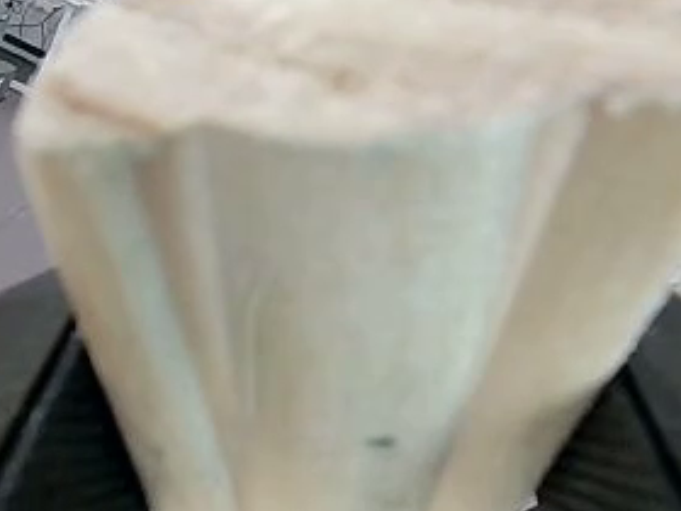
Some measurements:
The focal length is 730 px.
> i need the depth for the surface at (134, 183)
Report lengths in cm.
5.4
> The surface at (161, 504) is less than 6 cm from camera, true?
No
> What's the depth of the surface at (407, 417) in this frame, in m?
0.066
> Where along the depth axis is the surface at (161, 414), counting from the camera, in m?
0.068
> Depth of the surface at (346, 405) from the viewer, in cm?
6.5
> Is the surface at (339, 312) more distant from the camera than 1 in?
Yes
